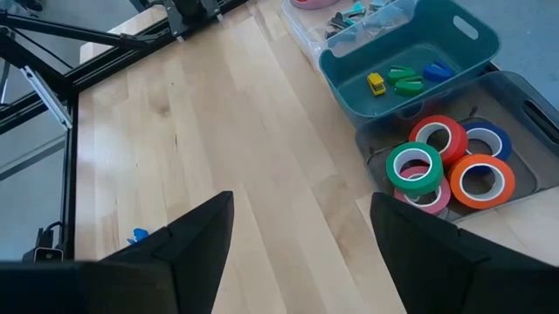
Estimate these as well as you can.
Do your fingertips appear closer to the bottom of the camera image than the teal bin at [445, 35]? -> Yes
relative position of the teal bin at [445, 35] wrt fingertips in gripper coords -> Right 23.9cm, then up 7.7cm, then forward 36.4cm
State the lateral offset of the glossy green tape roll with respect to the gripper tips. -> Right 15.2cm
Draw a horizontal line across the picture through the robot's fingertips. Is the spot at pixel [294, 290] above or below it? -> Below
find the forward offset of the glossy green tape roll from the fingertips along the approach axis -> 22.5cm
